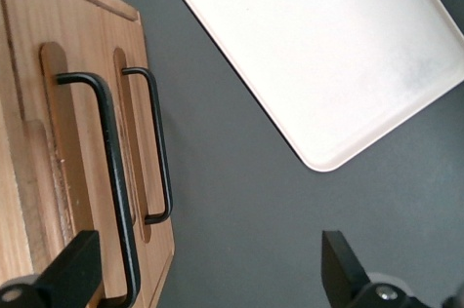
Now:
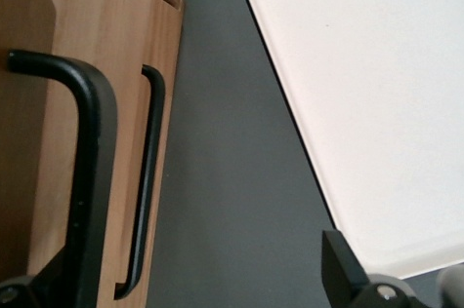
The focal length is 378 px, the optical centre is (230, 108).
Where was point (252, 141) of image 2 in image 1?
[218, 103]
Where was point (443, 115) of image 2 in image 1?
[339, 50]
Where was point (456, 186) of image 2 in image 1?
[359, 94]
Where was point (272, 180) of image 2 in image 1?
[239, 126]
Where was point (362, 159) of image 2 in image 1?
[295, 94]
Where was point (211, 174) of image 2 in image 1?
[195, 135]
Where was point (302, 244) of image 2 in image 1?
[271, 164]
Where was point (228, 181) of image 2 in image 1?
[208, 136]
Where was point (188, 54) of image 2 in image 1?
[154, 54]
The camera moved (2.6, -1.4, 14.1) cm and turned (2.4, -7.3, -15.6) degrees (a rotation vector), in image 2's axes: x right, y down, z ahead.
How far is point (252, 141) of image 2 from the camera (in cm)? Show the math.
In image 1: (218, 103)
Lens distortion: small
Without the rotation = (218, 103) rotated by (-2.4, 7.3, 15.6) degrees = (265, 122)
Disparity in y = 122 - 141 = -19 px
Pixels from centre = 122 - 108 = 14 px
Depth = (focal length × move down - pixels from centre × move ahead) / disparity = (378 × (-1.4) - 14 × 14.1) / (-19) = (-529.2 - 197.4) / (-19) = -726.6 / (-19) = 38.2 cm
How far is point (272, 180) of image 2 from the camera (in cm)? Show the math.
In image 1: (239, 126)
Lens distortion: small
Without the rotation = (239, 126) rotated by (-2.4, 7.3, 15.6) degrees = (280, 150)
Disparity in y = 150 - 180 = -30 px
Pixels from centre = 150 - 108 = 42 px
Depth = (focal length × move down - pixels from centre × move ahead) / disparity = (378 × (-1.4) - 42 × 14.1) / (-30) = (-529.2 - 592.2) / (-30) = -1121.4 / (-30) = 37.4 cm
